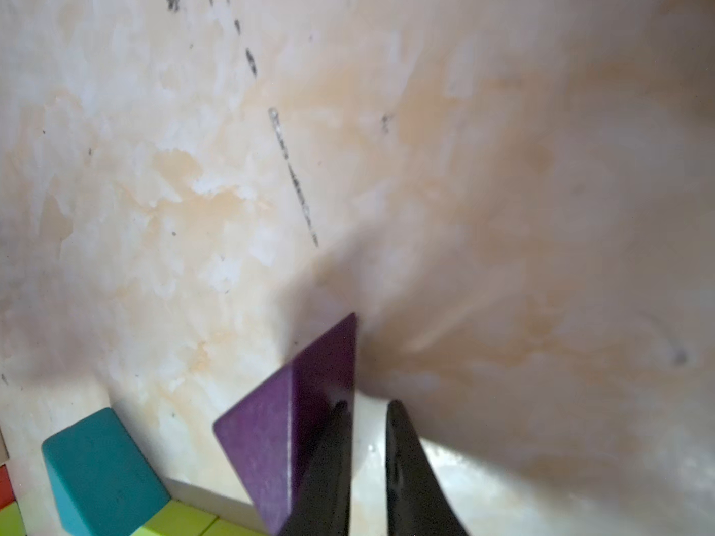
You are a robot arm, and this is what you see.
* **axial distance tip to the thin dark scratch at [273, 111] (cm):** 5
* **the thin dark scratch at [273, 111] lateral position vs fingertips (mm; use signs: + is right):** -29
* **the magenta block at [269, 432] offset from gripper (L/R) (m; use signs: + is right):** -0.02
